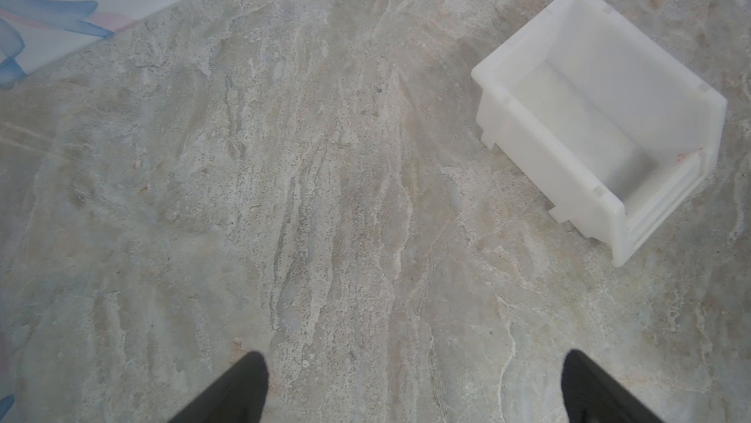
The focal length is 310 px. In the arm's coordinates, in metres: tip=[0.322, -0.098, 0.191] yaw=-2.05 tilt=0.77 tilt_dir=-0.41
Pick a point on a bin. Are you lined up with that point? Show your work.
Bin: at (543, 158)
Where the gripper would land if lowered vertically: (432, 312)
Offset right in the image ≈ 0.087 m
Offset up in the image ≈ 0.106 m
Image right, in the arm's axes = (cos(yaw), sin(yaw)) = (cos(-2.05), sin(-2.05)) = (-0.461, -0.887)
Image up, in the arm's axes = (-sin(yaw), cos(yaw)) = (0.887, -0.461)
Move = offset right × image right + offset up × image up = 0.087 × (-0.461, -0.887) + 0.106 × (0.887, -0.461) = (0.054, -0.126) m
New position = tip + move = (0.322, -0.098) + (0.054, -0.126) = (0.376, -0.224) m
Length of the move = √(0.054² + (-0.126)²) = 0.137 m
Lined up (within 0.02 m)? 0.137 ≥ 0.02, so no
